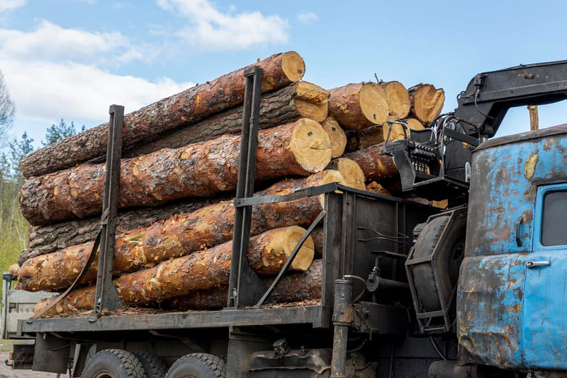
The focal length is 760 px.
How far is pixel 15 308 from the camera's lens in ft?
47.5

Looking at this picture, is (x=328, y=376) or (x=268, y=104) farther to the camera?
(x=268, y=104)

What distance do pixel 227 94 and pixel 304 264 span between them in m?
2.53

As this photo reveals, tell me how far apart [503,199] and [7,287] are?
11926 millimetres

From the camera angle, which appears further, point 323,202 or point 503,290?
point 323,202

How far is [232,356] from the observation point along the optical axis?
788cm

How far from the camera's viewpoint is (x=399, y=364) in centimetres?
749

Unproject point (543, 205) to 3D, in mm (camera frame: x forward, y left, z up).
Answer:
(6209, -2121, -137)

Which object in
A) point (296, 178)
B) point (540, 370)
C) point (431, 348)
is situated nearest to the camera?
point (540, 370)

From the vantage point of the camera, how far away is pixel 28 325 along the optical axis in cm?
1048

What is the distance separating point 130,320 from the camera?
896cm

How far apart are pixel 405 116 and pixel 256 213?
7.25ft

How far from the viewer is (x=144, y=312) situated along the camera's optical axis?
9557mm

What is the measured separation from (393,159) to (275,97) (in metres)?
1.57

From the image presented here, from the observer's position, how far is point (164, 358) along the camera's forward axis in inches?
367

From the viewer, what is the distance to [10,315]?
1432 centimetres

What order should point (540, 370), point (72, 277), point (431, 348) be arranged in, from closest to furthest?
point (540, 370) < point (431, 348) < point (72, 277)

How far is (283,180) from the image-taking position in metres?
8.63

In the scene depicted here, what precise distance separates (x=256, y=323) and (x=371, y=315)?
1.16 m

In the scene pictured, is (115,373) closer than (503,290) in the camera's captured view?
No

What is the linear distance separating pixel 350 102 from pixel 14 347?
6800mm

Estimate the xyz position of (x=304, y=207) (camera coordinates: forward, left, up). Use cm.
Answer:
(803, -23, -19)

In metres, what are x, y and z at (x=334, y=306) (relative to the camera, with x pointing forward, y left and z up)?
(7.09, -0.47, -1.09)
